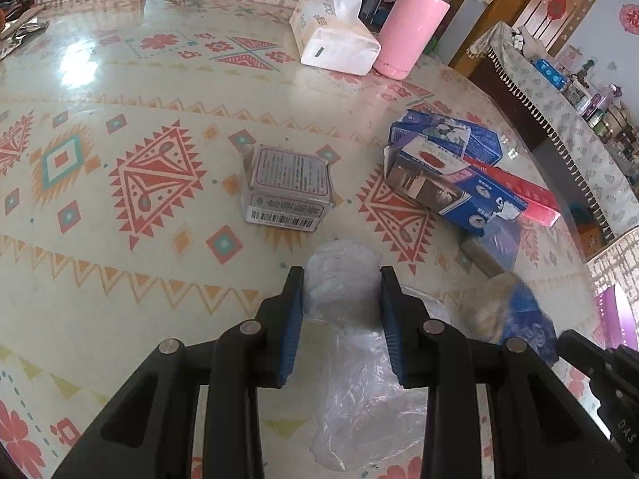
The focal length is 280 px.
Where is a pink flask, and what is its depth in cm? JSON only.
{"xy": [420, 8], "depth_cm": 28.5}
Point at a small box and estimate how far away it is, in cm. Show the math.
Pixel: (288, 191)
Edge pixels: (245, 182), (333, 195)
Span in the image = √((333 − 245)² + (195 − 182)²) = 89 px
Real span ≈ 5.0 cm
Depth = focal length × real span ÷ span in the image = 280 × 5.0 ÷ 89 = 15.7 cm
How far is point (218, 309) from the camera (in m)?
0.13
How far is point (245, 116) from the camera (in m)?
0.22
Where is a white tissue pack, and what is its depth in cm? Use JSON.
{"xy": [333, 39], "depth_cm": 28.3}
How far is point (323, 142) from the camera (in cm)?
23.6
